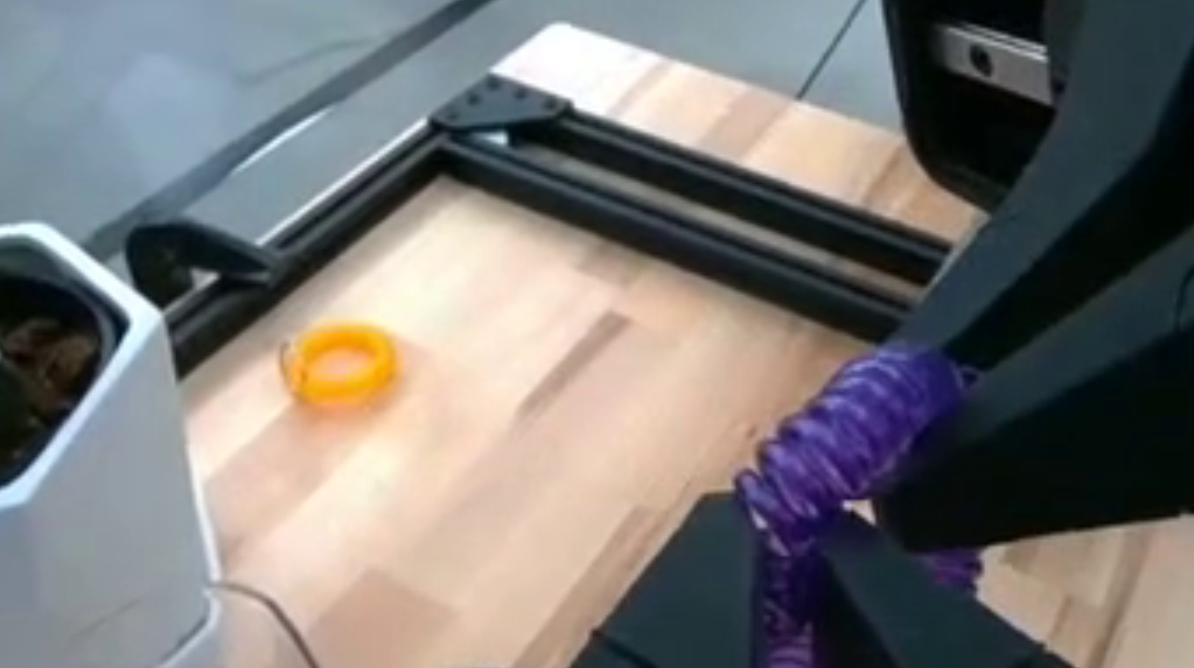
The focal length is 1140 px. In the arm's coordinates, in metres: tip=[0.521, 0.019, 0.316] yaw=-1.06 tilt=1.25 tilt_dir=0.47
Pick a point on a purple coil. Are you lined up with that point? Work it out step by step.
Purple coil: pixel (828, 463)
Going straight down, the gripper lands at: (797, 554)
Error right in the picture: about 0.001 m
Error up in the picture: about 0.002 m
Picture right, in the arm's axes = (cos(yaw), sin(yaw)) = (cos(-1.06), sin(-1.06)) = (0.489, -0.872)
Picture up, in the arm's axes = (-sin(yaw), cos(yaw)) = (0.872, 0.489)
Move = error right * picture right + error up * picture up = 0.001 * (0.489, -0.872) + 0.002 * (0.872, 0.489) = (0.002, 0.000) m
Goal = tip + move = (0.521, 0.019) + (0.002, 0.000) = (0.523, 0.019) m
Distance to move = sqrt(0.002^2 + 0.000^2) = 0.002 m
Lined up (within 0.02 m)? 0.002 < 0.02, so yes
